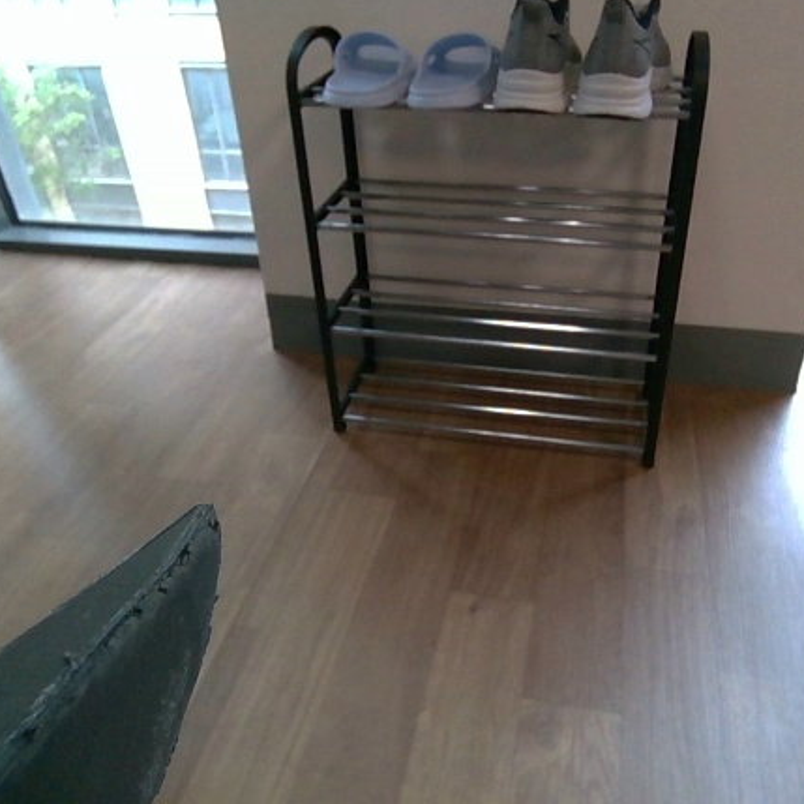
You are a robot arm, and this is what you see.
Do you know how wide the pale blue slides at pixel (409, 72) is?
=> It's about 3.9 inches across.
Tell me the distance from the viewpoint to the grey sneakers at pixel (619, 47).
=> It's 33.1 inches away.
distance from camera to the pale blue slides at pixel (409, 72)?
=> 36.9 inches, roughly.
I want to know how far the black metal shoe rack at pixel (679, 214) is from the camera.
=> 37.6 inches.
